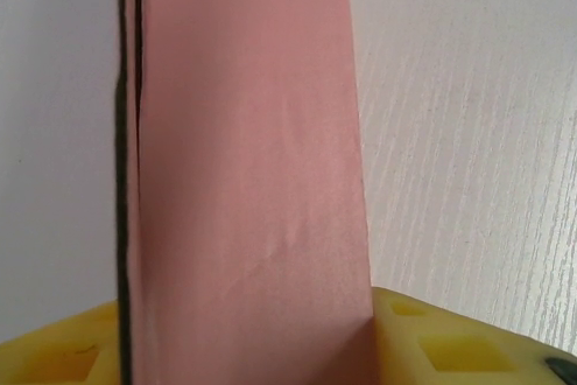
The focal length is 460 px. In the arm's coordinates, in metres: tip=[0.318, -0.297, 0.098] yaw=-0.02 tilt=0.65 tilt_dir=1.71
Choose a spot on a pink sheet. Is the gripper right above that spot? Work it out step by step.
Pink sheet: at (241, 328)
Where the gripper would land: (254, 316)
Error right in the picture ≈ 0.001 m
Error up in the picture ≈ 0.002 m
Picture right, in the arm's axes = (cos(yaw), sin(yaw)) = (cos(-0.02), sin(-0.02)) = (1.000, -0.020)
Picture up, in the arm's axes = (-sin(yaw), cos(yaw)) = (0.020, 1.000)
Move = error right × picture right + error up × picture up = 0.001 × (1.000, -0.020) + 0.002 × (0.020, 1.000) = (0.001, 0.002) m
Goal = tip + move = (0.318, -0.297) + (0.001, 0.002) = (0.319, -0.295) m
Distance to move = √(0.001² + 0.002²) = 0.002 m
Lined up (within 0.02 m)? 0.002 < 0.02, so yes
